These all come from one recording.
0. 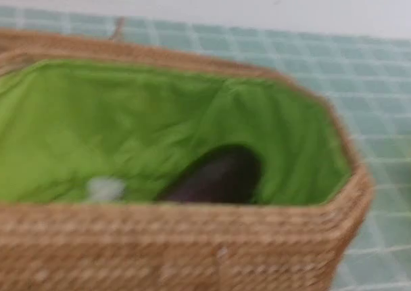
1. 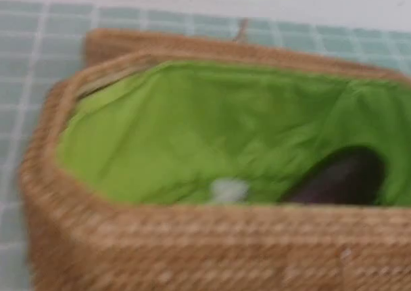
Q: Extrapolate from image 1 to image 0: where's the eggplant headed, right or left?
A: left
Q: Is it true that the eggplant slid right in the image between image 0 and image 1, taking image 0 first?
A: yes
